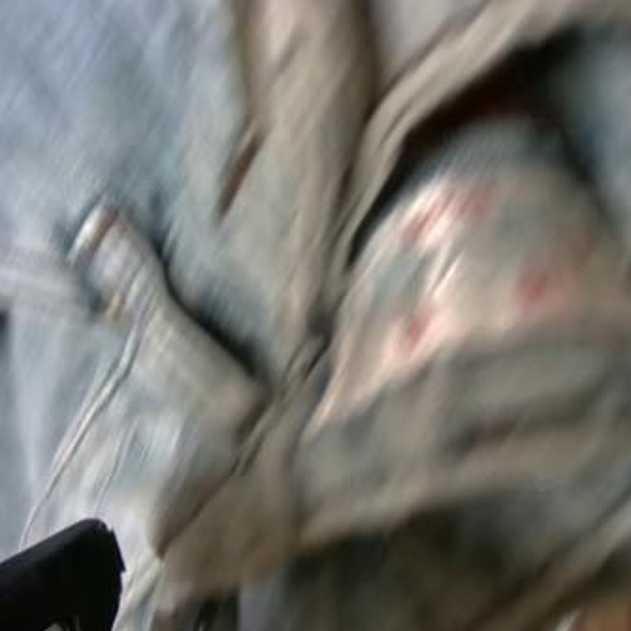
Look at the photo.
Input: Up or down relative to the camera picture to get the arm pointing at the denim seen at 102,162?
Output: up
Input: Along the gripper's axis, how far is the denim seen at 102,162 ahead of the jaws?
Output: 3.9 centimeters
Input: How far apart sideways are the gripper tips and the denim seen at 102,162, and in what direction?
Output: 5.4 centimeters left
